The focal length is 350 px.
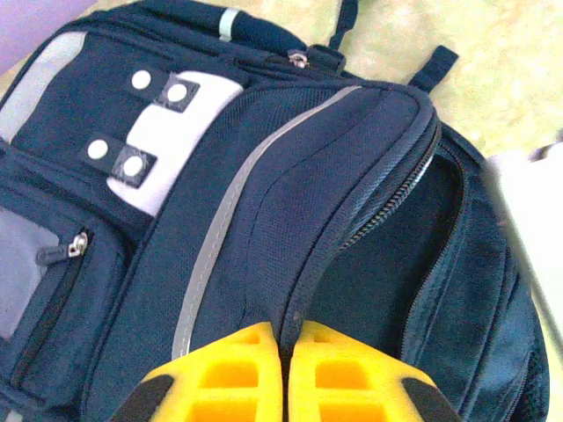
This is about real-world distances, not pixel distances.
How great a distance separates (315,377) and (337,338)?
15mm

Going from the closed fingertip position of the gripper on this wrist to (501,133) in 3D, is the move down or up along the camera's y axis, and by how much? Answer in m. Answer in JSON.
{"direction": "up", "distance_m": 0.108}

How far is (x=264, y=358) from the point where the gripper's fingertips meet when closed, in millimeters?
26

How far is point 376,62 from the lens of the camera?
14.38 inches

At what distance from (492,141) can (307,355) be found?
353 mm

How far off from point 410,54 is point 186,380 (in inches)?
15.58

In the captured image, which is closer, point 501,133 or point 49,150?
point 49,150

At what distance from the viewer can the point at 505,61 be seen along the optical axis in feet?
1.192

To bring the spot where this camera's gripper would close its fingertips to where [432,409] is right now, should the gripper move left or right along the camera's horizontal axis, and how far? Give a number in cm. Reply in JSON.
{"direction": "right", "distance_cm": 2.3}

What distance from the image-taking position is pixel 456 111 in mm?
350

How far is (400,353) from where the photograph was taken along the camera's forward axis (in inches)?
6.66

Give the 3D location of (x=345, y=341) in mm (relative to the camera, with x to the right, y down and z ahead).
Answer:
(14, 29, 77)

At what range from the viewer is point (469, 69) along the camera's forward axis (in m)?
0.362

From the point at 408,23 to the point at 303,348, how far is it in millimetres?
407

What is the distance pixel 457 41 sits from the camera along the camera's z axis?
14.57 inches

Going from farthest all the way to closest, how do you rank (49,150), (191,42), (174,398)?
(191,42), (49,150), (174,398)

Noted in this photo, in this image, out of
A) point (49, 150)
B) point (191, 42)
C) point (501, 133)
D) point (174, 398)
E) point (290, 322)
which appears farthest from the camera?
point (501, 133)

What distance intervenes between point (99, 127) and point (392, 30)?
0.316m

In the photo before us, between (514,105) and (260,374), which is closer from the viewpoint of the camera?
(260,374)

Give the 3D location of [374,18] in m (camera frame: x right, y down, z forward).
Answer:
(0.103, -0.213, 0.379)

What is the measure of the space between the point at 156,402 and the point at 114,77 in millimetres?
249

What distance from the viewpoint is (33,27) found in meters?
0.377

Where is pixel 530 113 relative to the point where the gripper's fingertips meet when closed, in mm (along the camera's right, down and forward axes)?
(252, -128, 253)

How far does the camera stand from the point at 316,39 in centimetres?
37.4

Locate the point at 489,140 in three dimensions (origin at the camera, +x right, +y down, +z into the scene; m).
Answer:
(0.207, -0.070, 0.342)

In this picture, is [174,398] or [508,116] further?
[508,116]

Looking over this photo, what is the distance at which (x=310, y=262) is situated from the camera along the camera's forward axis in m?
0.082
